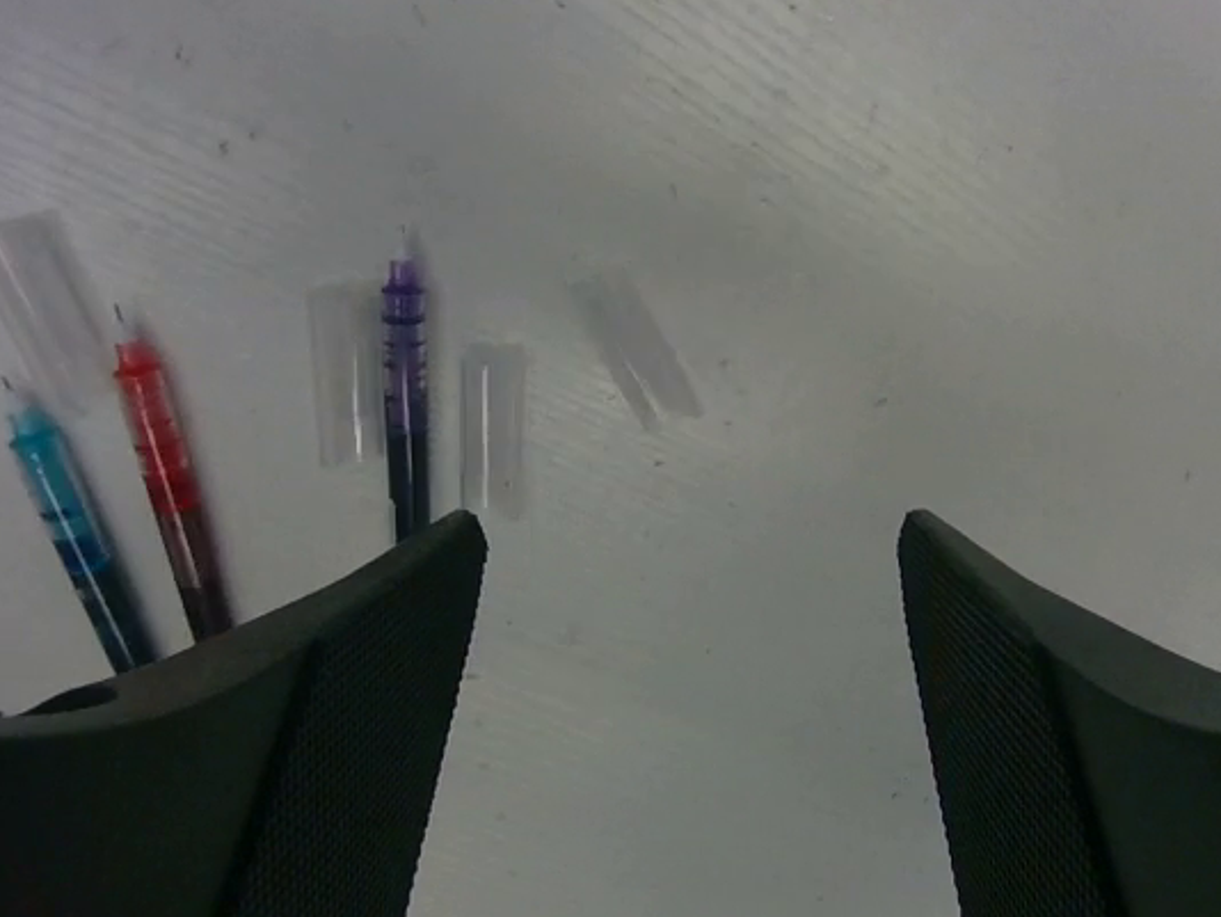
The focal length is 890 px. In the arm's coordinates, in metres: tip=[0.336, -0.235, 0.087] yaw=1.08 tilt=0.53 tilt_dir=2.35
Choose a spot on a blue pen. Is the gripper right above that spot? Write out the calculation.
Blue pen: pixel (69, 540)
Going straight down, the gripper lands at: (636, 423)
Gap right in the picture: about -0.133 m
Gap up in the picture: about -0.021 m
Picture right, in the arm's axes = (cos(yaw), sin(yaw)) = (cos(1.08), sin(1.08)) = (0.471, 0.882)
Picture up, in the arm's axes = (-sin(yaw), cos(yaw)) = (-0.882, 0.471)
Move = gap right * picture right + gap up * picture up = -0.133 * (0.471, 0.882) + (-0.021) * (-0.882, 0.471) = (-0.044, -0.127) m
Goal = tip + move = (0.336, -0.235) + (-0.044, -0.127) = (0.292, -0.362) m
Length of the move = sqrt((-0.044)^2 + (-0.127)^2) = 0.134 m
Lined up (within 0.02 m)? 0.134 >= 0.02, so no
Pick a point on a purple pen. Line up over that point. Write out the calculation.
Purple pen: pixel (403, 369)
Going straight down, the gripper lands at: (636, 423)
Gap right in the picture: about -0.054 m
Gap up in the picture: about 0.018 m
Picture right, in the arm's axes = (cos(yaw), sin(yaw)) = (cos(1.08), sin(1.08)) = (0.471, 0.882)
Picture up, in the arm's axes = (-sin(yaw), cos(yaw)) = (-0.882, 0.471)
Move = gap right * picture right + gap up * picture up = -0.054 * (0.471, 0.882) + 0.018 * (-0.882, 0.471) = (-0.041, -0.039) m
Goal = tip + move = (0.336, -0.235) + (-0.041, -0.039) = (0.295, -0.274) m
Length of the move = sqrt((-0.041)^2 + (-0.039)^2) = 0.057 m
Lined up before the move (within 0.02 m)? 0.057 >= 0.02, so no
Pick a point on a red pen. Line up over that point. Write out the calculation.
Red pen: pixel (165, 483)
Going straight down, the gripper lands at: (636, 423)
Gap right in the picture: about -0.109 m
Gap up in the picture: about -0.007 m
Picture right, in the arm's axes = (cos(yaw), sin(yaw)) = (cos(1.08), sin(1.08)) = (0.471, 0.882)
Picture up, in the arm's axes = (-sin(yaw), cos(yaw)) = (-0.882, 0.471)
Move = gap right * picture right + gap up * picture up = -0.109 * (0.471, 0.882) + (-0.007) * (-0.882, 0.471) = (-0.045, -0.099) m
Goal = tip + move = (0.336, -0.235) + (-0.045, -0.099) = (0.291, -0.334) m
Length of the move = sqrt((-0.045)^2 + (-0.099)^2) = 0.109 m
Lined up before the move (within 0.02 m)? 0.109 >= 0.02, so no
